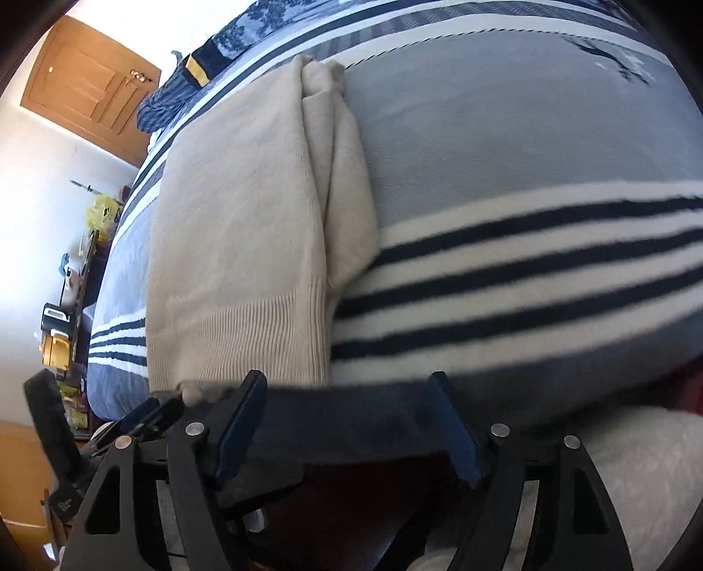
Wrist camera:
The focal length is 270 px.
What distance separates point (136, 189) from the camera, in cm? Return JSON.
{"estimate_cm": 60.7}

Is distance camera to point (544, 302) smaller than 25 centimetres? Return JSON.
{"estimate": true}

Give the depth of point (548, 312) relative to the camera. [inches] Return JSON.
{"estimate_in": 4.0}

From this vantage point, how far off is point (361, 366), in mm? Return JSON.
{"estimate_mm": 140}

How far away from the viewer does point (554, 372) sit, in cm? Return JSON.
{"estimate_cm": 9.6}

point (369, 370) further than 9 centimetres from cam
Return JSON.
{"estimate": true}

